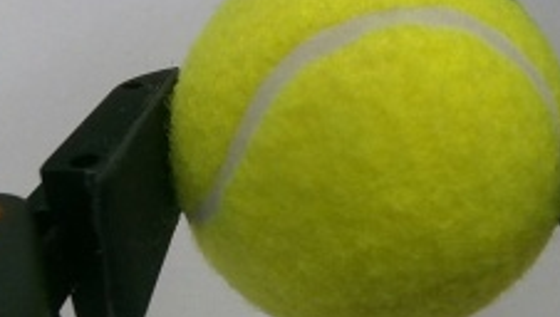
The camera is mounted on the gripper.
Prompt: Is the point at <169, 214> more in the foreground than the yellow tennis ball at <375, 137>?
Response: no

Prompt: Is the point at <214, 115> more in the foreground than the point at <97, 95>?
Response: yes

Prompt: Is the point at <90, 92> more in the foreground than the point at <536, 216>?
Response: no

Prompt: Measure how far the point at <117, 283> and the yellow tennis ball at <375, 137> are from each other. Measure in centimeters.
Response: about 4.4 cm

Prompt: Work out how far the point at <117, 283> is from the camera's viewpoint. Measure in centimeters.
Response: about 7.9 cm

